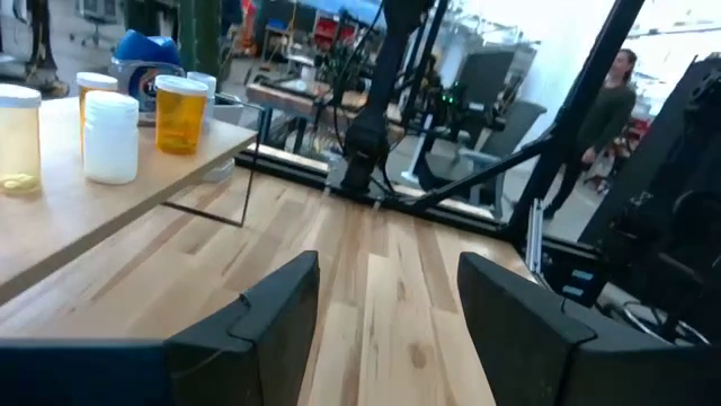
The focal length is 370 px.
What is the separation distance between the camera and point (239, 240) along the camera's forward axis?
51.3 centimetres

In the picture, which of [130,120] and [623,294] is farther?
[623,294]

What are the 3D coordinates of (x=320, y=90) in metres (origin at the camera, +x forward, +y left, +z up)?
(2.101, 0.244, 0.664)

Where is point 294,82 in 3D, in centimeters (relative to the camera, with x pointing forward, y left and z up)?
(211.8, 39.7, 71.6)

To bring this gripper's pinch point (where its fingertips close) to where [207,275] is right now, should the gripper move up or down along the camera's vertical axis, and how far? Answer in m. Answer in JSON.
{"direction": "down", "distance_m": 0.063}

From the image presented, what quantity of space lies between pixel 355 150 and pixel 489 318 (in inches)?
26.45

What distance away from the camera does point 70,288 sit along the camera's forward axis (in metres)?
0.355

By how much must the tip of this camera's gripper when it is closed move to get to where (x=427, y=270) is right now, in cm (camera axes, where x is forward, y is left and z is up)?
(48.0, -9.4, -8.4)

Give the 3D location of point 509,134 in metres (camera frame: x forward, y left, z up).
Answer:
(2.123, -0.857, 0.417)

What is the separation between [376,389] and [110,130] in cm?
31.3

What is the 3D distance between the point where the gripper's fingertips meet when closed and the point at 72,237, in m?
0.196

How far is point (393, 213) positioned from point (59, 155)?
57.4 centimetres

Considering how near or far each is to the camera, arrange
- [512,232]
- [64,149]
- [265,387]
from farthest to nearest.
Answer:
[512,232]
[64,149]
[265,387]

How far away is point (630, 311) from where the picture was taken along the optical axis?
2254 mm

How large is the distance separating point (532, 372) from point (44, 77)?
15.567 feet

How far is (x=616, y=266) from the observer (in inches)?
31.34

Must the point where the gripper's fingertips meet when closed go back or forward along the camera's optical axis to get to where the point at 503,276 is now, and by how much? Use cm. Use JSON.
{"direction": "back", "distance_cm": 2.3}

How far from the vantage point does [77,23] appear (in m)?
4.793

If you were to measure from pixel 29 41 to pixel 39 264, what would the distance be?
16.203 ft

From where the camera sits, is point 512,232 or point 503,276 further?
point 512,232

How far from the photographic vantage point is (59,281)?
358mm

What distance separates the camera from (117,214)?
234 mm

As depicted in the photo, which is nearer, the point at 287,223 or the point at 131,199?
the point at 131,199

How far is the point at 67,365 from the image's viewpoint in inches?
1.32

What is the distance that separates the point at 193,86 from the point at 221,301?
0.223 m

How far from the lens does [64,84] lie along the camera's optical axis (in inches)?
138.40

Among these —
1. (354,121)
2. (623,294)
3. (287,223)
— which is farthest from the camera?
(623,294)
